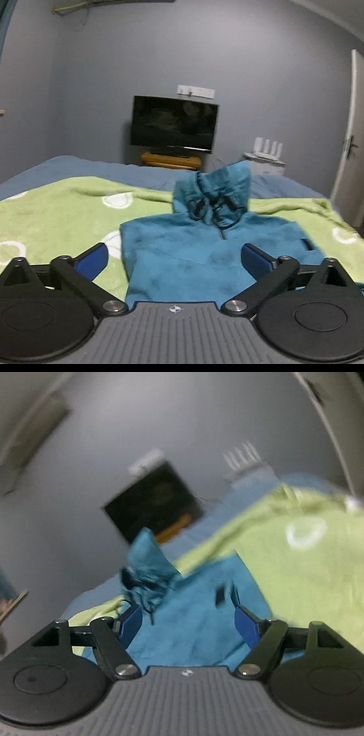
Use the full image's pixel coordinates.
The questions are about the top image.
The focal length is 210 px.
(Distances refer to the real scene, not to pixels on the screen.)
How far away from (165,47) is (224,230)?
6.399 ft

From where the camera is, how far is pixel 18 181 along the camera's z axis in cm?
74.2

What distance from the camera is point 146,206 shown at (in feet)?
2.39

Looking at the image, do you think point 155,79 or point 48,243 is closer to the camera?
point 48,243

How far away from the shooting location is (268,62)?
1819 mm

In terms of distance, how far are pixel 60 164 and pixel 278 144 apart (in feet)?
6.44

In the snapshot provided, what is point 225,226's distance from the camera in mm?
670

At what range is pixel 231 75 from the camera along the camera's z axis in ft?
6.17

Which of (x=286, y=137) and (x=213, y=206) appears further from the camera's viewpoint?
(x=286, y=137)

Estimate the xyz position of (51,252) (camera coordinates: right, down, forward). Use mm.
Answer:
(-311, 163, 410)

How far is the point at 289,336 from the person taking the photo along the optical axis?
0.133 feet

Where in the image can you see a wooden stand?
(170,160)

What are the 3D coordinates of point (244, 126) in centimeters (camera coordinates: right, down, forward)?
(62.1, -56.1, 199.9)

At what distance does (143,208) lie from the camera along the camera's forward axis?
0.71 m

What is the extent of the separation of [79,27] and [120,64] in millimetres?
834

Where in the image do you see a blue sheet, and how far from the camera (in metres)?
[41,170], 0.892 metres

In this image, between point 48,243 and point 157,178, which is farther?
point 157,178

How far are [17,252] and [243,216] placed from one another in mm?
701

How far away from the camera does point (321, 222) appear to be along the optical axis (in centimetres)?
71.0
